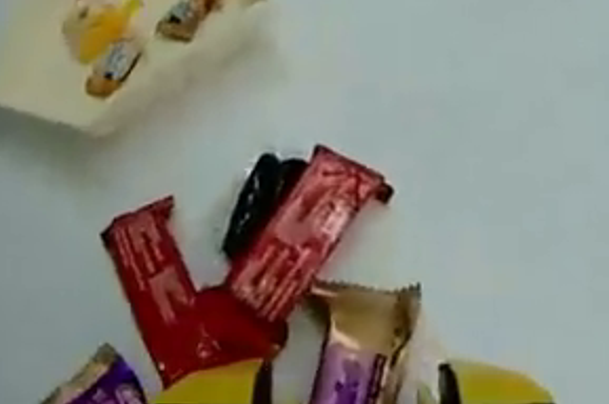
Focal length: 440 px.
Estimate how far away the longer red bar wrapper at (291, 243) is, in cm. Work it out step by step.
True span ≈ 6.9 cm
Opposite edges: (242, 303), (359, 164)
Apparent span = sqrt((359 - 242)^2 + (303 - 164)^2) = 182 px
Depth = focal length * true span / apparent span = 440 * 6.9 / 182 = 16.7 cm
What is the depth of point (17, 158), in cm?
20.0
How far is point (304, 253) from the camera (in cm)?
15.7
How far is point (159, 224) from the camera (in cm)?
16.5
